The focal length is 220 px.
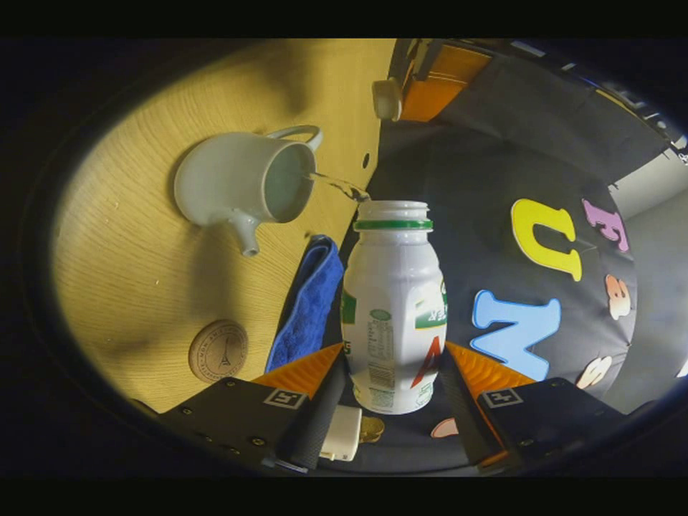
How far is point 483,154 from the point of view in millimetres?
510

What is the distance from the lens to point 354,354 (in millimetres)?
114

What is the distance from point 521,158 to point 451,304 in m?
0.634

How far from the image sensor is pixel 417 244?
0.100 m

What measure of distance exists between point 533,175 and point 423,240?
2.489ft

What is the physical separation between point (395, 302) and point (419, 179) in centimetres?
61.9

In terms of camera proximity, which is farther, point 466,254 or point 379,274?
point 466,254

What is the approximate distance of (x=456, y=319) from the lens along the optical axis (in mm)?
487

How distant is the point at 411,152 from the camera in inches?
23.28

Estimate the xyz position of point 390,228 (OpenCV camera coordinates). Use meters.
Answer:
(0.021, -0.016, 0.098)

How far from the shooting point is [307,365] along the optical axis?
0.108 metres

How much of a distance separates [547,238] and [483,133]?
458 mm

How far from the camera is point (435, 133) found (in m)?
0.551

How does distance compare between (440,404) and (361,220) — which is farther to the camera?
(440,404)

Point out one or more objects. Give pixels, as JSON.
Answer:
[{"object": "teapot", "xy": [242, 183]}]

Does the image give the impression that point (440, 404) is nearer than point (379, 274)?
No

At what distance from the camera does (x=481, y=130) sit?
19.24 inches

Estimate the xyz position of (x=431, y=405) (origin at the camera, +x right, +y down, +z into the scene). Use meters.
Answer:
(0.196, 0.408, 0.375)
